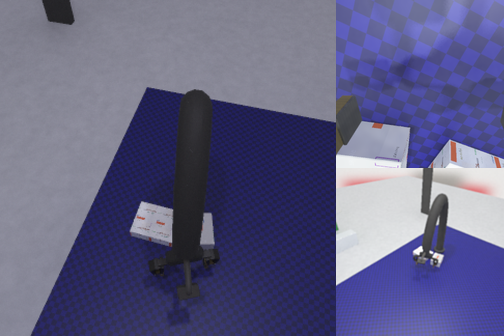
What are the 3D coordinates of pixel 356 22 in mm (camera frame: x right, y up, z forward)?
(-47, 47, 135)

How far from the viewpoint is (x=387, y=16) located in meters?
0.13

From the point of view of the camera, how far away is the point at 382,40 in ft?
0.46

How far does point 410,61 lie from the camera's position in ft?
0.48

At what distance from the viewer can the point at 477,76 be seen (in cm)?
14.3

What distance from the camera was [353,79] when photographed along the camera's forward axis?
16.4 centimetres

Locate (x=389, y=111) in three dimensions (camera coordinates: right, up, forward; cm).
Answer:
(-3.0, -2.8, 17.9)

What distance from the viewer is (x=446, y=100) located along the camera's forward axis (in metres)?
0.16

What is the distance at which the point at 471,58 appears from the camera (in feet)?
0.44

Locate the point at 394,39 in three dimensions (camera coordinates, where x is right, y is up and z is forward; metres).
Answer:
(-0.020, 0.036, 0.137)

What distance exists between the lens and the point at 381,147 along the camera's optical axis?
0.542 feet

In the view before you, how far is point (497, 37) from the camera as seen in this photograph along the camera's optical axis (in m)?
0.12

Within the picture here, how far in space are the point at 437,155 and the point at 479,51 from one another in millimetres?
139
